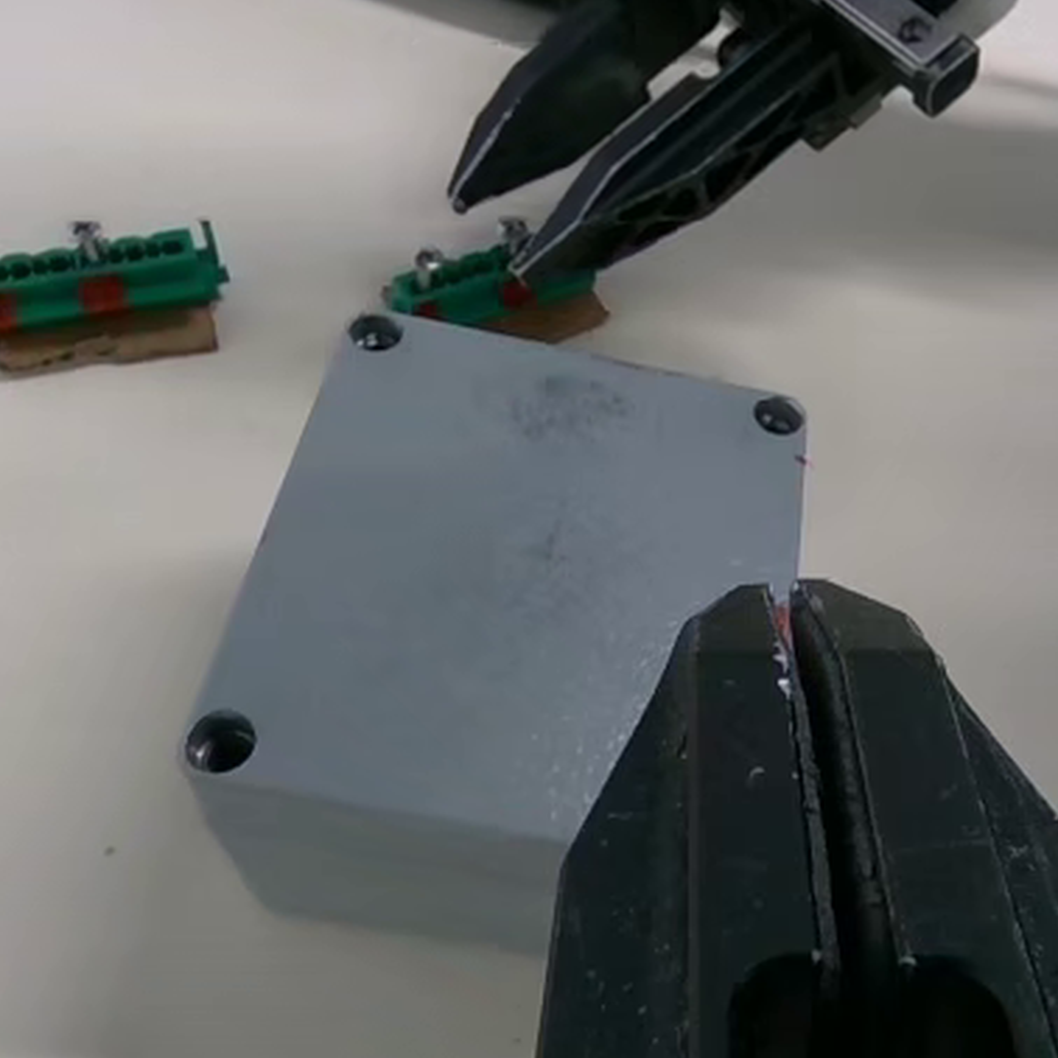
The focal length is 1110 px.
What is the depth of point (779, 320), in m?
0.223
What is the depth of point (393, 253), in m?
0.225
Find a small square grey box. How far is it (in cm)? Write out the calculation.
Pixel: (505, 519)
Edge pixels: (384, 924), (605, 358)
Size in the image = sqrt((605 - 384)^2 + (924 - 358)^2) = 608 px
True size ≈ 8.5 cm
Depth = focal length * true size / size in the image = 1110 * 8.5 / 608 = 15.5 cm
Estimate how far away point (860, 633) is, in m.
0.080
